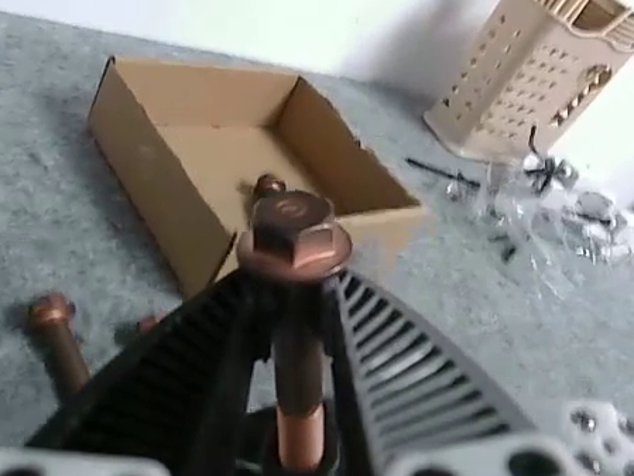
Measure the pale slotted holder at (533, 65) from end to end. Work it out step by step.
True size ≈ 15.3 cm
Edge pixels: (479, 157), (568, 24)
Size in pixels = √((568 - 479)² + (157 - 24)²) = 160 px
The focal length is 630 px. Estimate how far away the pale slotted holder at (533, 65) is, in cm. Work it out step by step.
Depth = focal length × true size / size in pixels = 630 × 15.3 / 160 = 60.2 cm
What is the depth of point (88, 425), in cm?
8.0
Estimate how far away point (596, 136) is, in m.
0.950
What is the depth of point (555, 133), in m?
0.674
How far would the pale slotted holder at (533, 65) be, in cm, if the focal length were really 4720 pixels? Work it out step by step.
Depth = focal length × true size / size in pixels = 4720 × 15.3 / 160 = 451.4 cm
